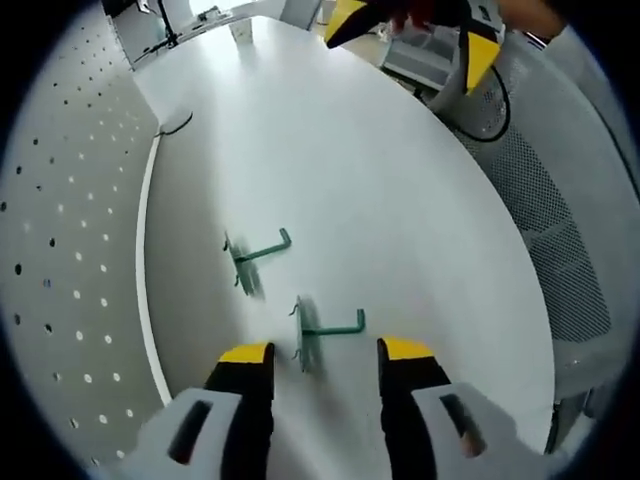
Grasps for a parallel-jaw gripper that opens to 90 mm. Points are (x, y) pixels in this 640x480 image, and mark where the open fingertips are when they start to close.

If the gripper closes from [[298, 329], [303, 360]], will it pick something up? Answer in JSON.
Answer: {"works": false, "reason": "slips"}

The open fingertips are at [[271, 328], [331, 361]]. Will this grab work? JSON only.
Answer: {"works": false, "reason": "slips"}

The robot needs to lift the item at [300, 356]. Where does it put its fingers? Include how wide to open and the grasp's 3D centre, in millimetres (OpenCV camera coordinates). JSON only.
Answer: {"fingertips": [[267, 349], [334, 340]], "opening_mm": 43, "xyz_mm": [-14, 63, 121]}

